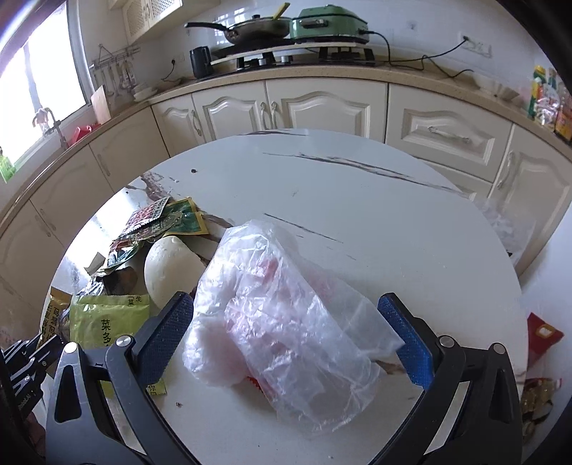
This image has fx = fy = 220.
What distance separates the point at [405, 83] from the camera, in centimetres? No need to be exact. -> Around 43 cm.
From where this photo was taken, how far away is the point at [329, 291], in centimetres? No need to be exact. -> Around 9 cm.
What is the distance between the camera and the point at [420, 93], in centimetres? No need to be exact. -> Around 42 cm.
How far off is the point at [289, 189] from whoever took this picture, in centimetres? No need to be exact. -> Around 23 cm.
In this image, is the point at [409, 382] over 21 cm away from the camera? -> Nope.
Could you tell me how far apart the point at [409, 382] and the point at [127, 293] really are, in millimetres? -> Around 227 mm.
